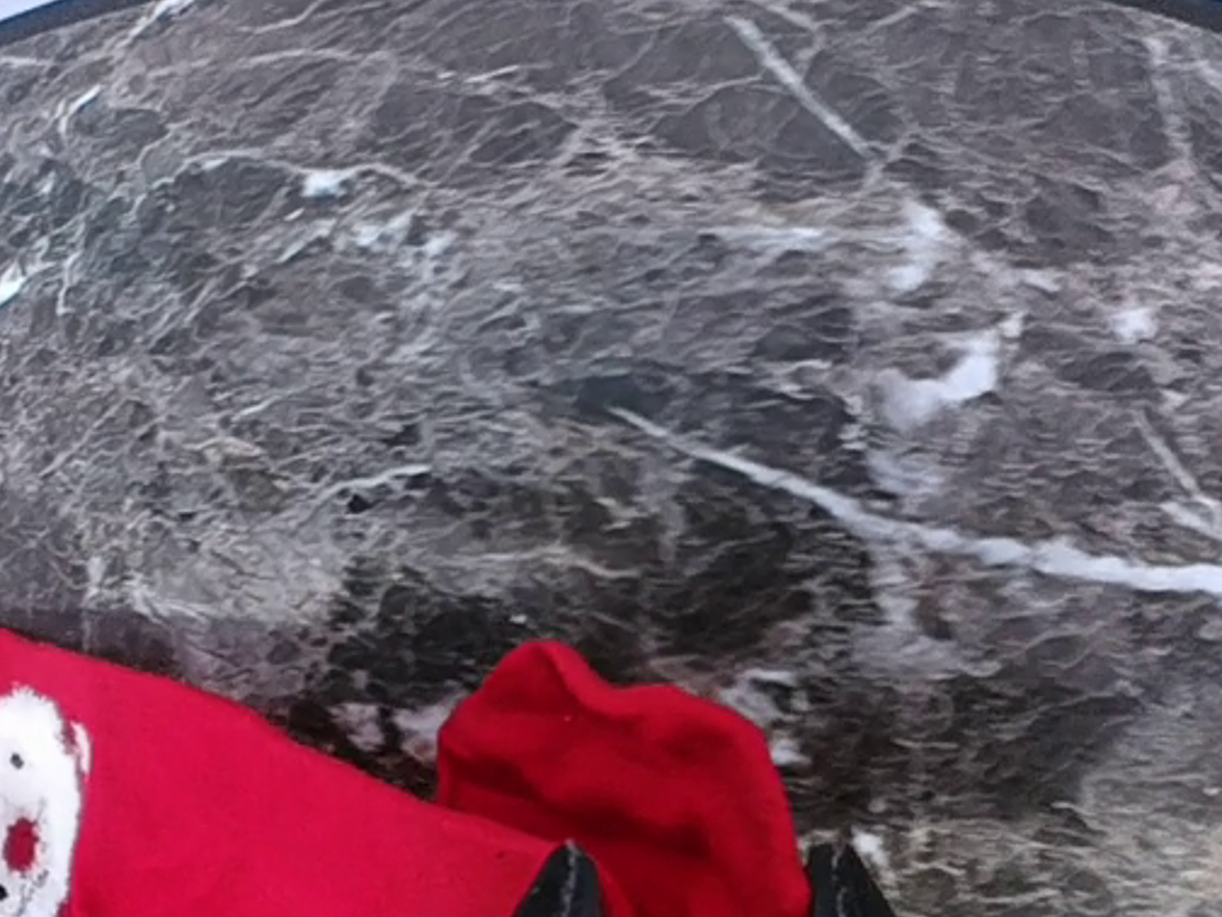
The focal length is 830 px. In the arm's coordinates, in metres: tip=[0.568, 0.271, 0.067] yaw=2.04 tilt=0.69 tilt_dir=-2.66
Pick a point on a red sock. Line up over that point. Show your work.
Red sock: pixel (209, 901)
Where the gripper would land: (705, 790)
Error right in the image ≈ -0.089 m
Error up in the image ≈ -0.029 m
Image right, in the arm's axes = (cos(yaw), sin(yaw)) = (cos(2.04), sin(2.04)) = (-0.452, 0.892)
Image up, in the arm's axes = (-sin(yaw), cos(yaw)) = (-0.892, -0.452)
Move = error right × image right + error up × image up = -0.089 × (-0.452, 0.892) + (-0.029) × (-0.892, -0.452) = (0.066, -0.066) m
New position = tip + move = (0.568, 0.271) + (0.066, -0.066) = (0.634, 0.205) m
Length of the move = √(0.066² + (-0.066)²) = 0.093 m
Lined up already (within 0.02 m)? 0.093 ≥ 0.02, so no
